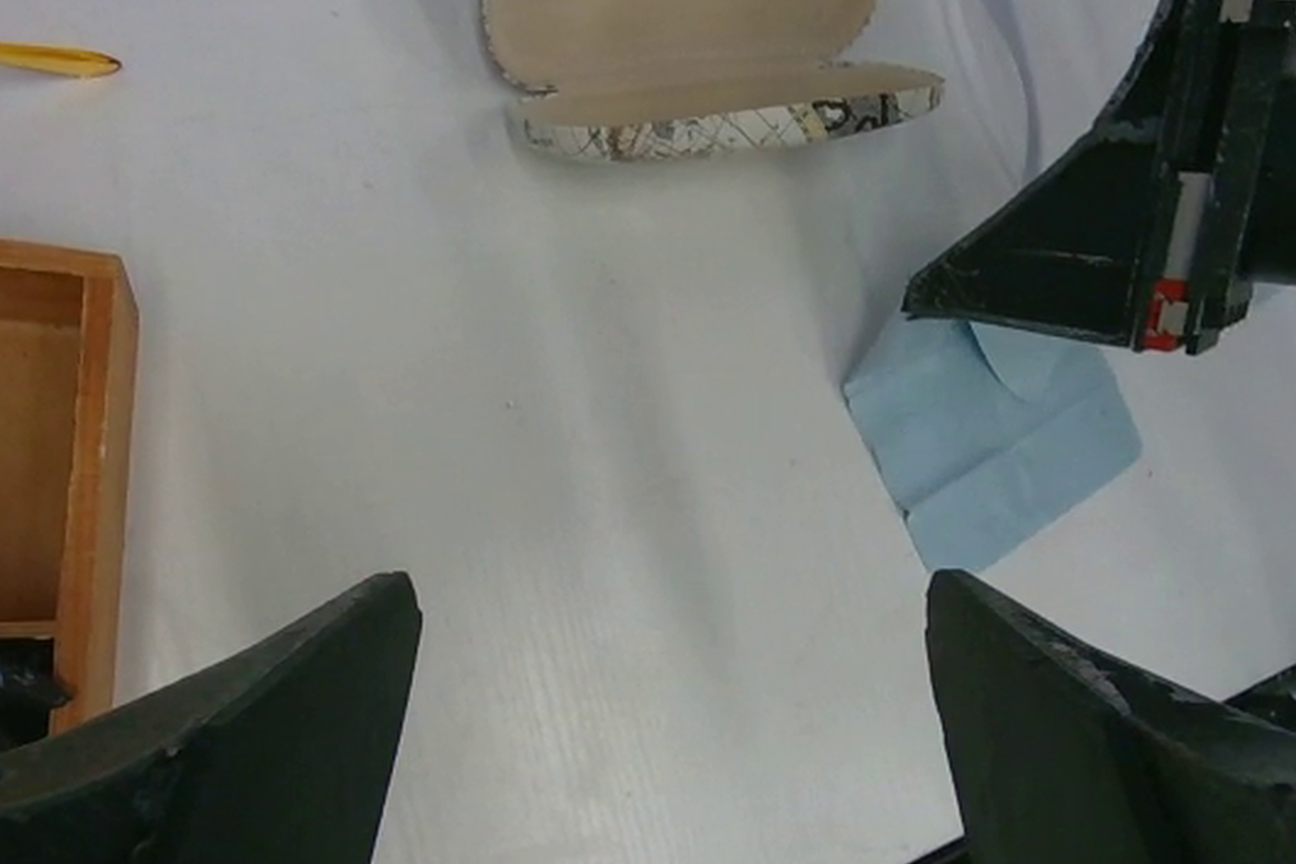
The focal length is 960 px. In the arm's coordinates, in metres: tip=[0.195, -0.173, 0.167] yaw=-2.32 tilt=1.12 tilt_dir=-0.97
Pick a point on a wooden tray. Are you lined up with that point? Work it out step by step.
Wooden tray: at (101, 447)
Going straight down, the gripper lands at: (457, 625)
Gap right in the picture ≈ -0.093 m
Gap up in the picture ≈ 0.037 m
Picture right, in the arm's axes = (cos(yaw), sin(yaw)) = (cos(-2.32), sin(-2.32)) = (-0.681, -0.732)
Picture up, in the arm's axes = (-sin(yaw), cos(yaw)) = (0.732, -0.681)
Move = gap right × picture right + gap up × picture up = -0.093 × (-0.681, -0.732) + 0.037 × (0.732, -0.681) = (0.090, 0.043) m
Goal = tip + move = (0.195, -0.173) + (0.090, 0.043) = (0.285, -0.130) m
Length of the move = √(0.090² + 0.043²) = 0.100 m
Lined up (within 0.02 m)? 0.100 ≥ 0.02, so no
